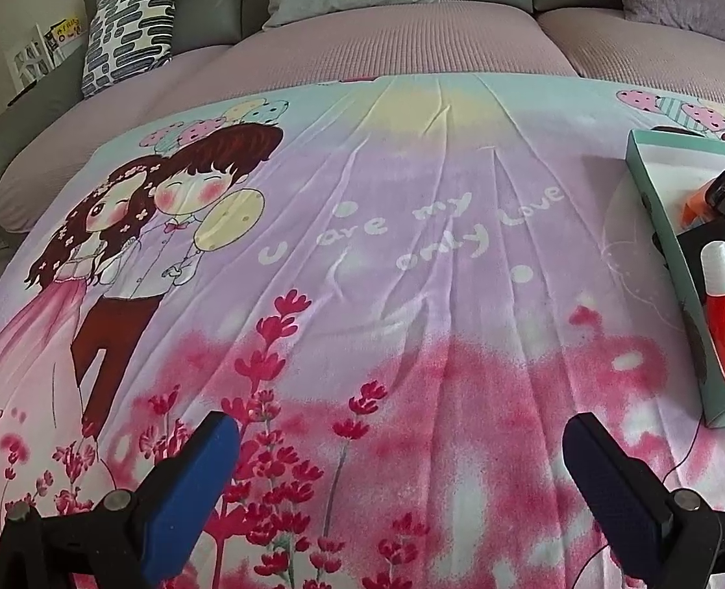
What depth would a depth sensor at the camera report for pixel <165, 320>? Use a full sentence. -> The estimated depth of pixel <165, 320> from the camera is 253 mm.
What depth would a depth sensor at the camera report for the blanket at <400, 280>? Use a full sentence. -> The estimated depth of the blanket at <400, 280> from the camera is 235 mm.
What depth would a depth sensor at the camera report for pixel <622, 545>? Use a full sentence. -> The estimated depth of pixel <622, 545> from the camera is 62 mm.
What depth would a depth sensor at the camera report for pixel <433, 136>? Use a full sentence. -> The estimated depth of pixel <433, 136> from the camera is 323 mm.
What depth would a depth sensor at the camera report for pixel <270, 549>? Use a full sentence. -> The estimated depth of pixel <270, 549> from the camera is 149 mm.
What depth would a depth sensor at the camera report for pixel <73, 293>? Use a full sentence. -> The estimated depth of pixel <73, 293> from the camera is 300 mm.
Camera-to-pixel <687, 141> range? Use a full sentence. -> Measured from the camera, pixel <687, 141> is 230 mm away.
